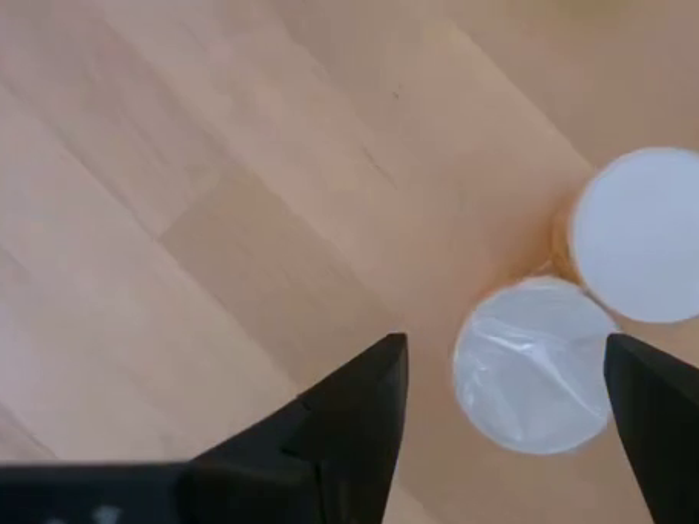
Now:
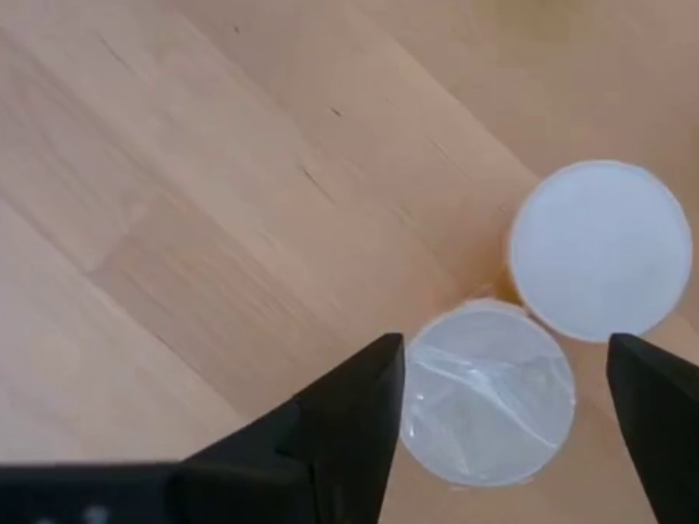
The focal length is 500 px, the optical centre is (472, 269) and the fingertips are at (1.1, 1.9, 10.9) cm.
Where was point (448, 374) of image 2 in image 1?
[507, 346]
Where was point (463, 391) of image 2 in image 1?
[521, 362]
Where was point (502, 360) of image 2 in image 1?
[558, 335]
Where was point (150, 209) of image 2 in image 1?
[219, 180]
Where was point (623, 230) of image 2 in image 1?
[682, 216]
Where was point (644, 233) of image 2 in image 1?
out of view
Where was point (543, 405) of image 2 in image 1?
[594, 379]
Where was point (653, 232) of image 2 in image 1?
out of view
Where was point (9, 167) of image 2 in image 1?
[89, 134]
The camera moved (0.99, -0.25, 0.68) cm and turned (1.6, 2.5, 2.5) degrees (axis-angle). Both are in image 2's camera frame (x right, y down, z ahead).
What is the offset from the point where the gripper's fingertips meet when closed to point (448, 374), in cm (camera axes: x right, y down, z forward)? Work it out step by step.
Same point in image 1: (507, 346)
Lens distortion: small
With the camera's turn undone = (507, 346) rotated by (-1.6, -2.5, -2.5) degrees = (489, 359)
Disparity in x = 489 - 448 = 41 px
Pixels from centre = 489 - 472 = 17 px
Depth = (focal length × move right - pixels from centre × move ahead) / disparity = (500 × 0.99 - 17 × 0.68) / 41 = (495 - 11.56) / 41 = 483.44 / 41 = 11.8 cm
Right of the camera = (x - centre x) × depth / focal length = (448 - 472) × 11.8 / 500 = -0.6 cm
Down from the camera = (y - centre y) × depth / focal length = (374 - 269) × 11.8 / 500 = 2.5 cm
From the fingertips = (right, down, depth) - fingertips = (-0.6, 2.5, 11.8) - (1.1, 1.9, 10.9) = (-1.7, 0.6, 0.9) cm
If I closed now, would that point be between the fingertips? maybe
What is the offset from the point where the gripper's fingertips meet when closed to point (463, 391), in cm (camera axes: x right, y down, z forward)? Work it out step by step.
Same point in image 1: (521, 362)
Lens distortion: small
With the camera's turn undone = (521, 362) rotated by (-1.6, -2.5, -2.5) degrees = (504, 374)
Disparity in x = 504 - 463 = 41 px
Pixels from centre = 504 - 472 = 32 px
Depth = (focal length × move right - pixels from centre × move ahead) / disparity = (500 × 0.99 - 32 × 0.68) / 41 = (495 - 21.76) / 41 = 473.24 / 41 = 11.5 cm
Right of the camera = (x - centre x) × depth / focal length = (463 - 472) × 11.5 / 500 = -0.2 cm
Down from the camera = (y - centre y) × depth / focal length = (391 - 269) × 11.5 / 500 = 2.8 cm
From the fingertips = (right, down, depth) - fingertips = (-0.2, 2.8, 11.5) - (1.1, 1.9, 10.9) = (-1.3, 0.9, 0.6) cm
If I closed now, would that point be between the fingertips? maybe
